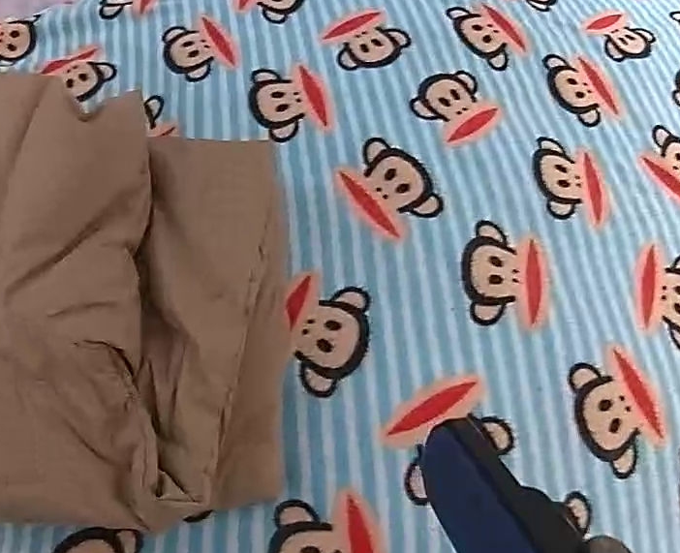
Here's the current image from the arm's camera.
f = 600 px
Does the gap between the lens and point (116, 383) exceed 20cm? Yes.
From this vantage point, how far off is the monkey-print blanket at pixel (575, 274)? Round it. 44cm.
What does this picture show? A folded piece of tan clothing lies on a cloth covered in cartoon monkey faces, with part of a dark blue and black gripper at the bottom.
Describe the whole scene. A blue and white striped cloth printed with monkey faces with big red mouths fills most of the view. A folded tan garment lies on it at the left. A dark blue and black gripper part reaches in from the bottom, to the right of the garment.
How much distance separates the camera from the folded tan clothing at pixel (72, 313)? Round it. 29cm.
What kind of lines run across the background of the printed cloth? It has light blue and white stripes.
